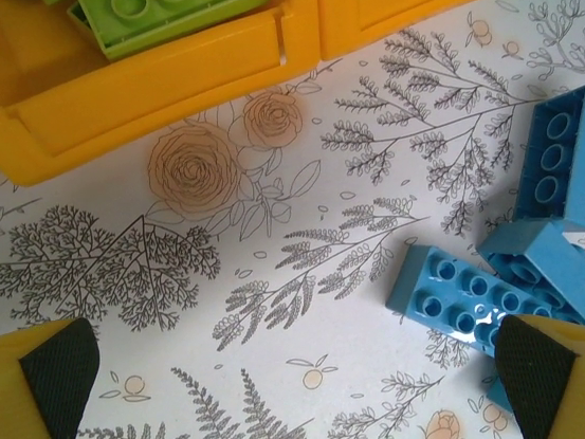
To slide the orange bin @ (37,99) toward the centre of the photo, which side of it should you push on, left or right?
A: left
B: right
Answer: A: left
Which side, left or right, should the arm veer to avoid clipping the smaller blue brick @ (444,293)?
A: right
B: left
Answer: B: left
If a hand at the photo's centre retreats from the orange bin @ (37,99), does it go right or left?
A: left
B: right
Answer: B: right
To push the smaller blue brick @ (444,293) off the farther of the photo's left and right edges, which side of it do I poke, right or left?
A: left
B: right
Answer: B: right
